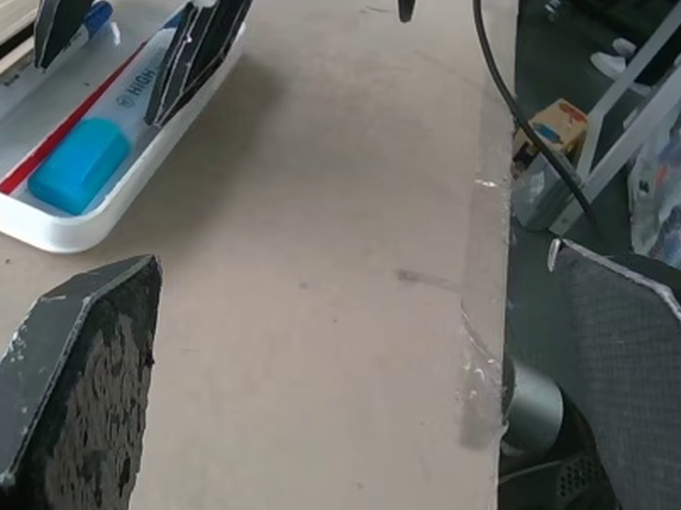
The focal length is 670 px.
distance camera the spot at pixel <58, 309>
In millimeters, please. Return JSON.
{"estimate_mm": 73}
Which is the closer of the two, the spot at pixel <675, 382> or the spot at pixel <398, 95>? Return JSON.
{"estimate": "spot at pixel <675, 382>"}
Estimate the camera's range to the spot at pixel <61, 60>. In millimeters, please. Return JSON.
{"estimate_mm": 296}
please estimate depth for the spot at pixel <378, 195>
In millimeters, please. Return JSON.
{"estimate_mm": 322}
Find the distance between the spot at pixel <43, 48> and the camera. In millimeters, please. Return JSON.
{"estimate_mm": 275}
